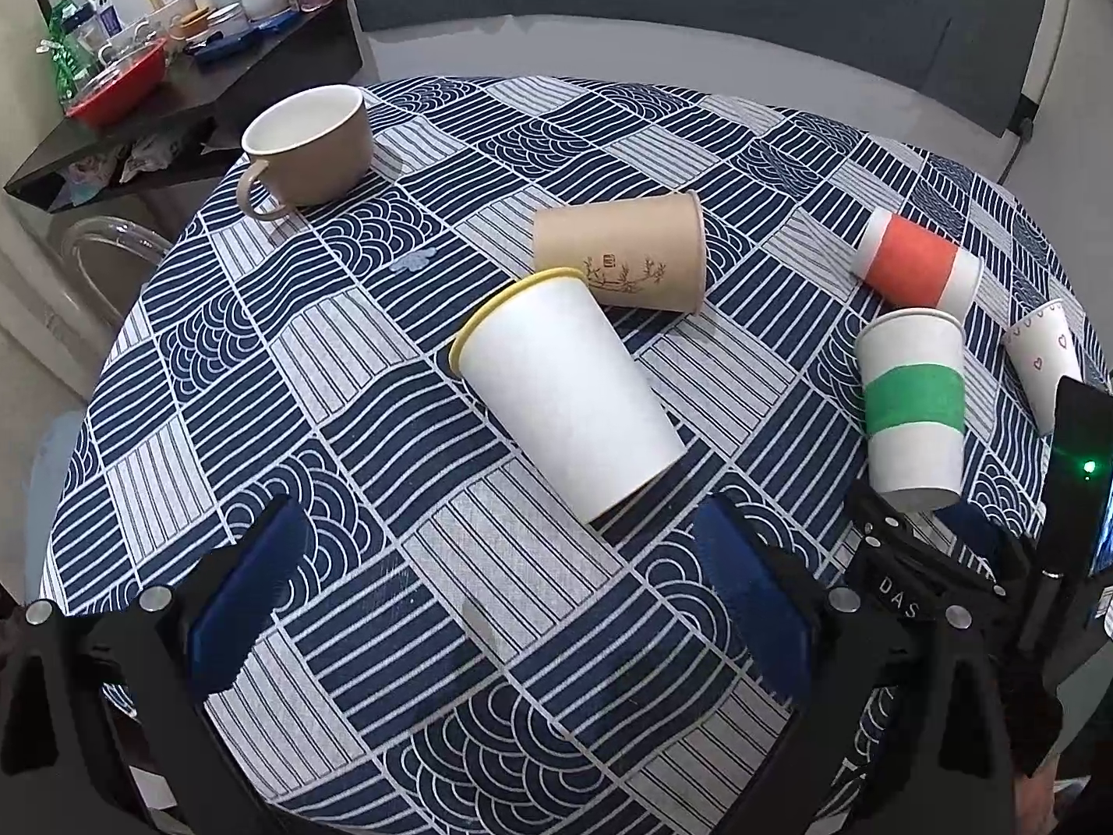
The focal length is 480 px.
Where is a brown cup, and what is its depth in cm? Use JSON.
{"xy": [619, 252], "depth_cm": 22.3}
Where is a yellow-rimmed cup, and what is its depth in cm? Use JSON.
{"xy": [569, 394], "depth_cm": 17.8}
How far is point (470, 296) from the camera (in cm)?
28.0
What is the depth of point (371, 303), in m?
0.28
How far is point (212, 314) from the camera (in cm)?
29.2
